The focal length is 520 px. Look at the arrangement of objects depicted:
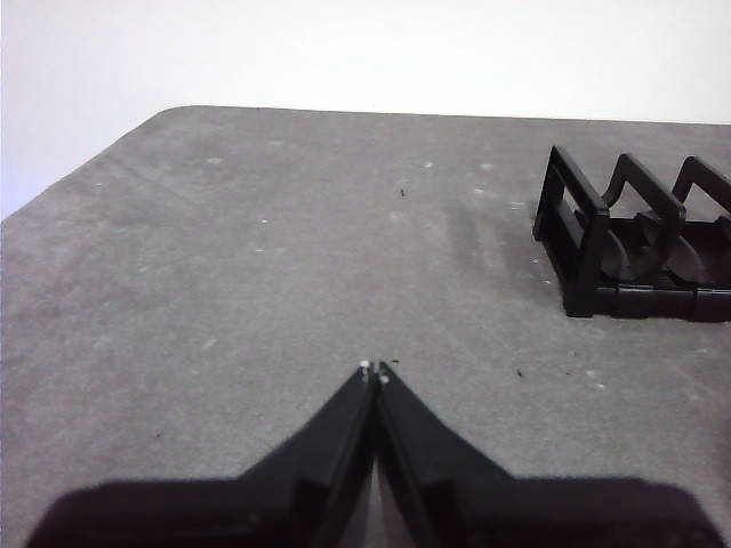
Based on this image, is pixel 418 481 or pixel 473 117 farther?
pixel 473 117

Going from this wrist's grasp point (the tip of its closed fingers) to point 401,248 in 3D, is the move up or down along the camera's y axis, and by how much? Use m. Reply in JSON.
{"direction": "up", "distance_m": 0.052}

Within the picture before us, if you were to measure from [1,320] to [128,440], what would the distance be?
0.147m

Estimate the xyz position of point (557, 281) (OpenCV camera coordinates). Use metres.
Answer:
(0.138, 0.005, 0.391)

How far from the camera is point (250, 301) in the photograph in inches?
14.02

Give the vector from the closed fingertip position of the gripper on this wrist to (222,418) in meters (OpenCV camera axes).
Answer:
(-0.080, 0.045, 0.148)

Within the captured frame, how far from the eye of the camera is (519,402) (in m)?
0.287

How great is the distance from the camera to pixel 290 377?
29.7 centimetres

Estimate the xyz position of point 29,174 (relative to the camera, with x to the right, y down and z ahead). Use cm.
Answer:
(-52.1, -15.2, 78.7)

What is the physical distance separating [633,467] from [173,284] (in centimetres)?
30.6

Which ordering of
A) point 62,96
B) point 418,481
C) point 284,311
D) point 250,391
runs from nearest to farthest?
point 418,481
point 250,391
point 284,311
point 62,96

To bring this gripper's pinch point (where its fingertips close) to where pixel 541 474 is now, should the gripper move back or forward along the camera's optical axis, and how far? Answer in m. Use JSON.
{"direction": "forward", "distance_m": 0.125}

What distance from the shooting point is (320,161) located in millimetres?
580

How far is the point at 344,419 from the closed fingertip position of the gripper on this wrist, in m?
0.026

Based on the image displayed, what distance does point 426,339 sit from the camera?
1.080 feet

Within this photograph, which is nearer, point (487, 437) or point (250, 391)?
point (487, 437)

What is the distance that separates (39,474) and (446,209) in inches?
14.46

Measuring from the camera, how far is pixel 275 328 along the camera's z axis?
0.333 meters

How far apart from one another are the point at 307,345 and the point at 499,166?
1.183 ft

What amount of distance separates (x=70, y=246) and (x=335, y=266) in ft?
0.690

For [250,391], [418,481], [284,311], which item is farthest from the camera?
[284,311]

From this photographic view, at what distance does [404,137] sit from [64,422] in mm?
506

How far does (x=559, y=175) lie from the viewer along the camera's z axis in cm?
40.7

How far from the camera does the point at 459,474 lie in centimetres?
7.9

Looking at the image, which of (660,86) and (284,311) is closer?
(284,311)

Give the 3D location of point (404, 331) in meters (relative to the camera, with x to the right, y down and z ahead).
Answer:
(0.020, 0.037, 0.335)

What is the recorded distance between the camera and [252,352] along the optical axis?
1.029 ft
